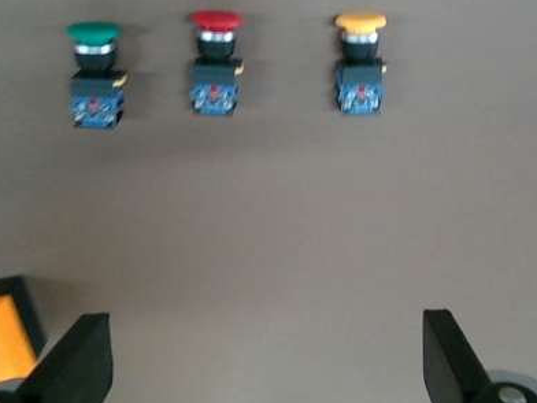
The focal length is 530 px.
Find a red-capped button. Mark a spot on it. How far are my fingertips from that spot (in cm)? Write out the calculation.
Where the fingertips would meet: pixel (266, 320), depth ≈ 16.4 cm
Red-capped button: pixel (211, 21), depth ≈ 39.7 cm
Forward = object depth - fingertip depth = 39.7 - 16.4 = 23.3 cm
Right of the fingertips ≈ -5.7 cm
Down from the fingertips ≈ -13.9 cm
Total distance = √(forward² + right² + down²) = √(23.3² + (-5.7)² + (-13.9)²) = 27.7 cm
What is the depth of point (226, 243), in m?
0.485
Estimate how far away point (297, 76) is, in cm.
44.2
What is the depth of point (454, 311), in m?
0.534
